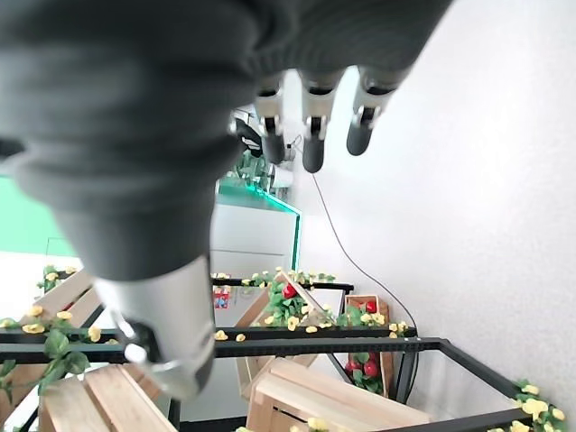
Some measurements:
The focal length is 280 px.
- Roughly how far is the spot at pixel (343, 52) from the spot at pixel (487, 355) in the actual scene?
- It's about 105cm.
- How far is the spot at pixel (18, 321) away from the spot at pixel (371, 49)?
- Around 104cm, point to point.
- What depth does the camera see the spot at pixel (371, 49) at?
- 8cm.
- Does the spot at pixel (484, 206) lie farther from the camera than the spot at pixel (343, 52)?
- Yes.
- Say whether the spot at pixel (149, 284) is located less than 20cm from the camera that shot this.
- Yes.
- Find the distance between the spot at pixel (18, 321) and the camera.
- Depth: 72cm.
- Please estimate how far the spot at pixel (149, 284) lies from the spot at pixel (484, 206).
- Best guess: 110cm.
